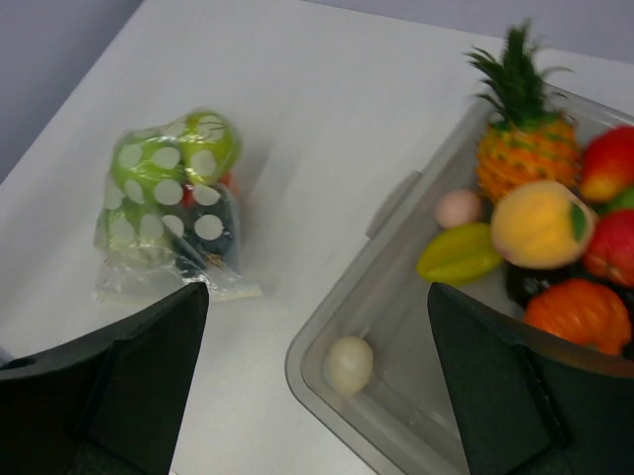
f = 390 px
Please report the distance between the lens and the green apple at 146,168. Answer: Approximately 16.5 in.
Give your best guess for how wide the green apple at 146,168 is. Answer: Approximately 3.3 in.
